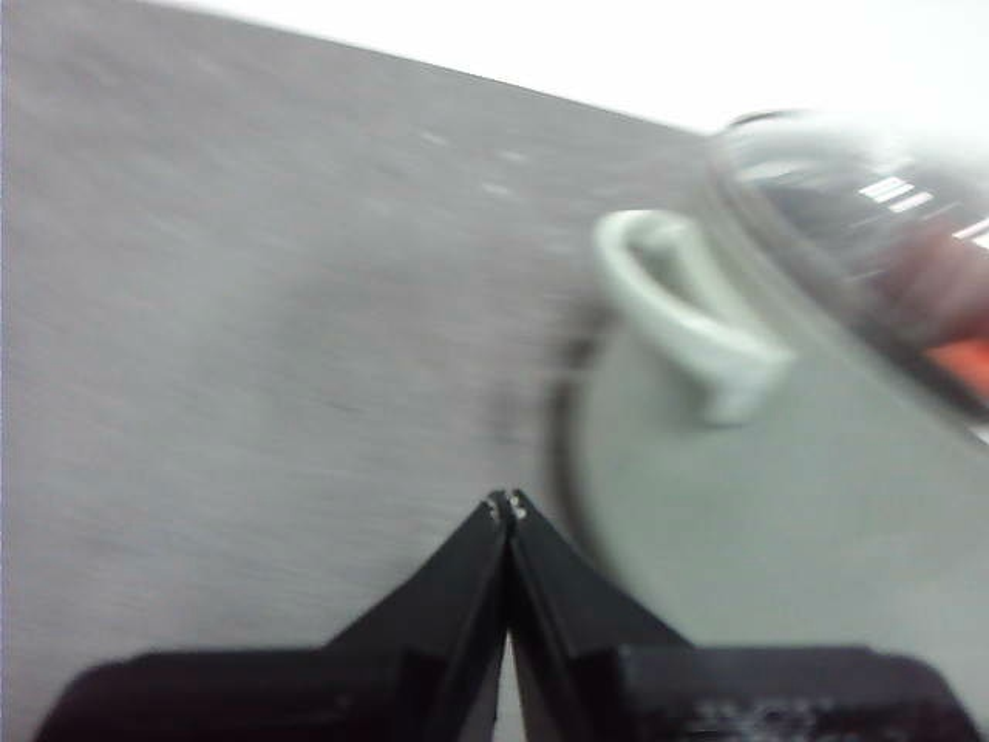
What's the depth of the lid in this frame? 323 mm
Looking at this frame, should the TCP go left to align with the lid? no
